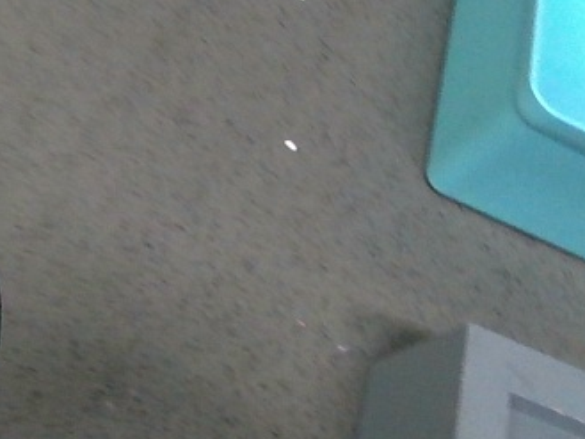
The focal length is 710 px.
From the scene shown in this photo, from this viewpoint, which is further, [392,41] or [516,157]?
[392,41]

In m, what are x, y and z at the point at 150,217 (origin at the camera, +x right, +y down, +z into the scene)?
(-0.067, -0.001, 0.330)

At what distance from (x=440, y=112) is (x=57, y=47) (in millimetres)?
215

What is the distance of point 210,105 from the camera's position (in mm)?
369

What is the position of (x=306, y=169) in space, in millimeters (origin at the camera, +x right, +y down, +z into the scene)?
(7, -27, 376)

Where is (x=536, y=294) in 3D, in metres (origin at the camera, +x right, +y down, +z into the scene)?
(0.130, 0.039, 0.402)

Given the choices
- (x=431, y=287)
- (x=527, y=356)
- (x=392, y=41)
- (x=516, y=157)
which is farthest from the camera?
(x=392, y=41)

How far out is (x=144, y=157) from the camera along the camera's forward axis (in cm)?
34.1

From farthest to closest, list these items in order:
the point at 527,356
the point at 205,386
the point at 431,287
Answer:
1. the point at 431,287
2. the point at 205,386
3. the point at 527,356

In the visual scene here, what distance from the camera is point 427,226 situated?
1.286 feet

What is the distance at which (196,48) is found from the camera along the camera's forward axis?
380 mm

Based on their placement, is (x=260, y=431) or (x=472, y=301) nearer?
(x=260, y=431)

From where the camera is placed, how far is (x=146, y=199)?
33.3cm

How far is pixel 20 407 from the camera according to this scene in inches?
10.93

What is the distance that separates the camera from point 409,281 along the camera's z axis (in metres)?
0.373

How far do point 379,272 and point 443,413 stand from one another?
0.352 ft

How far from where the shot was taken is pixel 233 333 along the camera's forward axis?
32.5cm

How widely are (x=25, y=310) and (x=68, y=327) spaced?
1.9 centimetres

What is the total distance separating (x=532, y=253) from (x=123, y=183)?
0.755ft

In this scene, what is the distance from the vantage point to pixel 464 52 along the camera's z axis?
411mm

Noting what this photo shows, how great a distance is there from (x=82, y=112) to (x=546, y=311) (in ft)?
0.871

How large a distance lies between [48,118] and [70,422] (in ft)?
0.459

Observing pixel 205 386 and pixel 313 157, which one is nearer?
pixel 205 386
